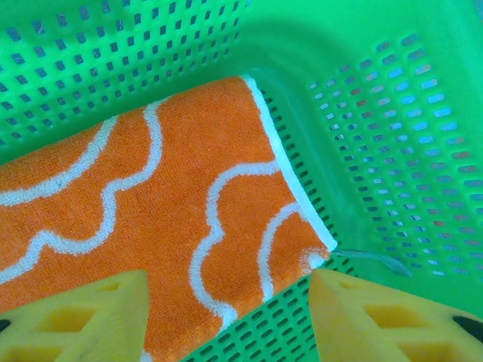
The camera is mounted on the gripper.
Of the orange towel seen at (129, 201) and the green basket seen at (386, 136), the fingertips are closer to the orange towel.
